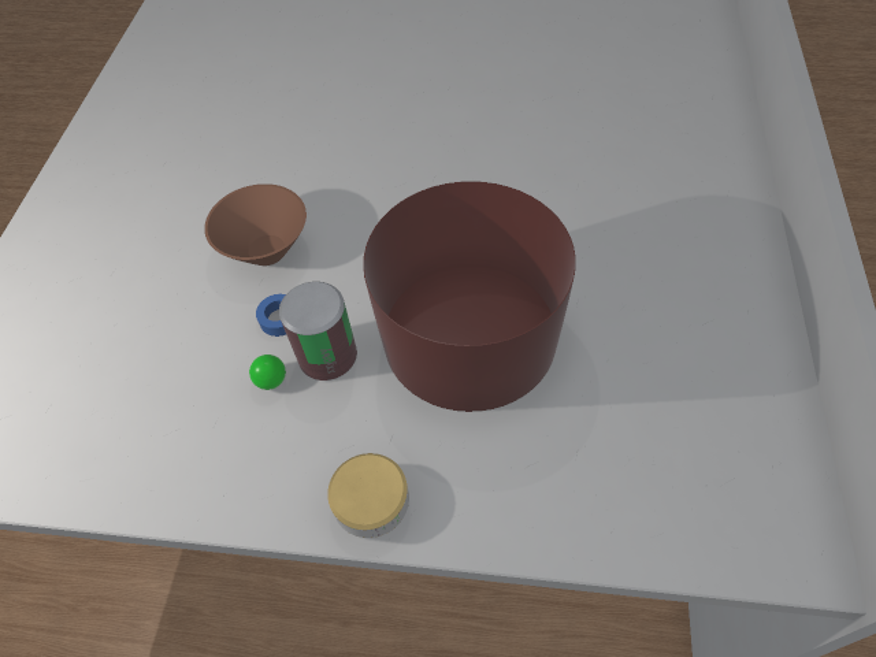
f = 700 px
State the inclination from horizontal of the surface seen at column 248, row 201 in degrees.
58°
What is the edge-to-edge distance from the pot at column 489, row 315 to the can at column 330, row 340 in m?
0.030 metres
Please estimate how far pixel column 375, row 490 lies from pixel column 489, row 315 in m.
0.279 metres
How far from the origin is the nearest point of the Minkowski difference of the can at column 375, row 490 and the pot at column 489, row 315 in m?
0.091 metres
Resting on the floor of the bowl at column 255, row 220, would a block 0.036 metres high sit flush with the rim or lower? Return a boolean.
true
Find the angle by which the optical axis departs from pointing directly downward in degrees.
34°
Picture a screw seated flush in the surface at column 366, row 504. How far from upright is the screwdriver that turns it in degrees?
0°
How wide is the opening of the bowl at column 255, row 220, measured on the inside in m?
0.127 metres
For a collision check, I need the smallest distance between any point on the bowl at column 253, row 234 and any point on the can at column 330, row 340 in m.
0.098 metres
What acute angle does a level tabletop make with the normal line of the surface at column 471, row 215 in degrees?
2°
